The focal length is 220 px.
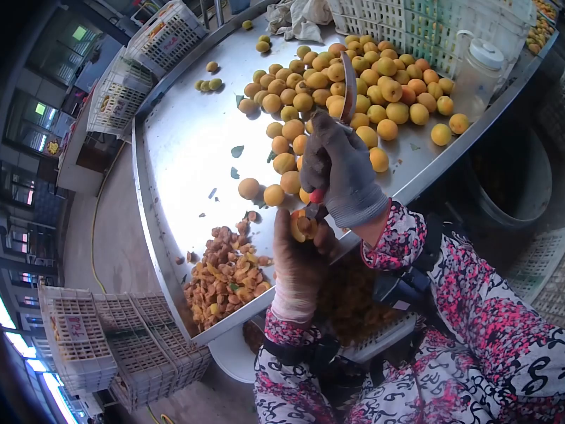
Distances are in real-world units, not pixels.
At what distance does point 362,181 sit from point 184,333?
50.5cm

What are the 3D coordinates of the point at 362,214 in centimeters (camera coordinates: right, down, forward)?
(7.7, 0.2, 20.0)

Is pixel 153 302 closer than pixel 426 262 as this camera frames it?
No

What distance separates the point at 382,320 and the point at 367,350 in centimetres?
11.0

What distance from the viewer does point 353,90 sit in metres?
0.167

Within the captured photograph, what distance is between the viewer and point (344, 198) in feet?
0.657

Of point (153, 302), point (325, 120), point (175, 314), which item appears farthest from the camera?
point (153, 302)

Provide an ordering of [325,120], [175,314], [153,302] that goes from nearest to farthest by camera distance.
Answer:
[325,120] < [175,314] < [153,302]

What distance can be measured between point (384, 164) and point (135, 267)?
1.600m

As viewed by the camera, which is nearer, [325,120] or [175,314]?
[325,120]

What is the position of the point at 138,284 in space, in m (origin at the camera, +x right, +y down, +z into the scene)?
(-1.051, 0.509, 1.238)

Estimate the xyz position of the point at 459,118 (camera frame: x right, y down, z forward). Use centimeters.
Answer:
(33.1, -18.5, 28.0)

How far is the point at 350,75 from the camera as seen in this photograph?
15.9 centimetres

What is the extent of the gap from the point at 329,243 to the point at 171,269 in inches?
18.36

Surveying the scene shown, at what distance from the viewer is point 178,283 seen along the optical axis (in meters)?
0.513

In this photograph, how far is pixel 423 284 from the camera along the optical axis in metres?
0.181

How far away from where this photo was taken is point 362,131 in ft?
1.175

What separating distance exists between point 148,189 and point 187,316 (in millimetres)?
429

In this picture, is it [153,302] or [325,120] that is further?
[153,302]

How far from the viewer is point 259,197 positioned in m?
0.458

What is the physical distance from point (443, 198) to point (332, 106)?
40.5 cm

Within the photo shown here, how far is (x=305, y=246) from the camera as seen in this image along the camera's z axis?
0.900ft

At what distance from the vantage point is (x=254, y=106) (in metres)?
0.505
